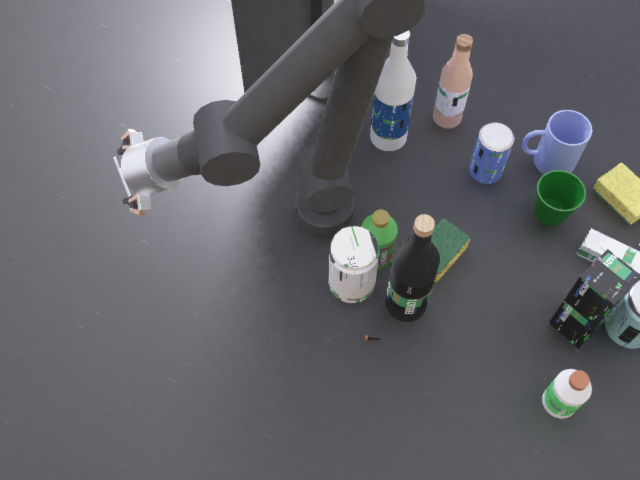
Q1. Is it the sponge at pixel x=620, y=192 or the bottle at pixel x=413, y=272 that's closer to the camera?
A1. the bottle

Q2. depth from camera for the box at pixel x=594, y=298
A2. 1.3 metres

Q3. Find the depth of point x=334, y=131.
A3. 1.3 metres

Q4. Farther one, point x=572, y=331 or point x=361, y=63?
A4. point x=572, y=331

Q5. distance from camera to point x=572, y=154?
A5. 1.5 metres

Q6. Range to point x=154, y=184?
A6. 1.2 metres

